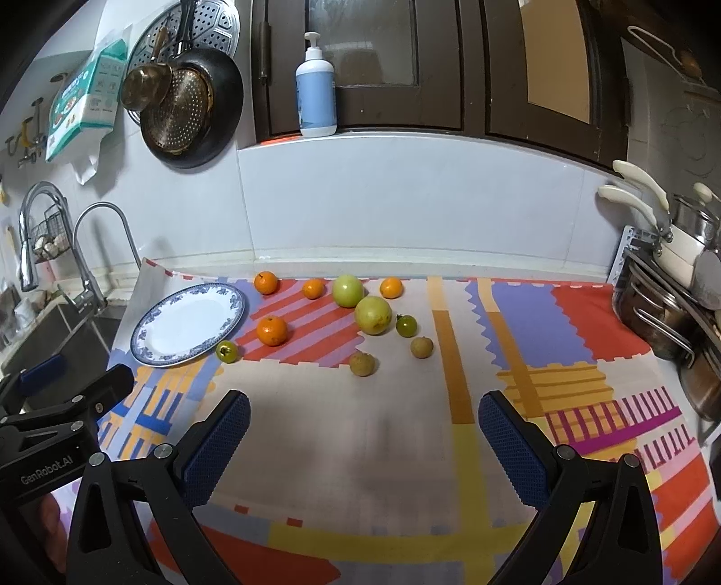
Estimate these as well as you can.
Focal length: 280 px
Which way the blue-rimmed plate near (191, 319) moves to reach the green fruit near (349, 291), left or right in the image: right.
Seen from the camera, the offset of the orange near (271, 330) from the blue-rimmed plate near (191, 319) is 173 millimetres to the right, 9 millimetres down and 62 millimetres back.
